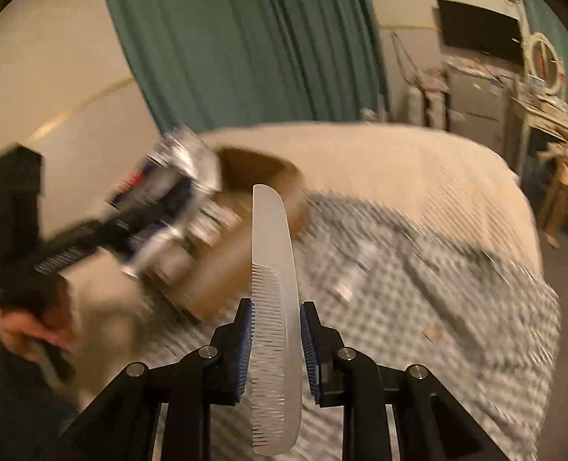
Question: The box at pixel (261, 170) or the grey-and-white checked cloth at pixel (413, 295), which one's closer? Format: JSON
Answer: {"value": "grey-and-white checked cloth"}

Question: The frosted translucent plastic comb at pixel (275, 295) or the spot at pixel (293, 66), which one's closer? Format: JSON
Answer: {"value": "frosted translucent plastic comb at pixel (275, 295)"}

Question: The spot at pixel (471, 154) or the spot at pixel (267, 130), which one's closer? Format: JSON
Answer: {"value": "spot at pixel (471, 154)"}

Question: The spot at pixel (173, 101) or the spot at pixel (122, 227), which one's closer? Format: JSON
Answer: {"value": "spot at pixel (122, 227)"}

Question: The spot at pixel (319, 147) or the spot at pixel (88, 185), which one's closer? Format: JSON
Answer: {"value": "spot at pixel (319, 147)"}

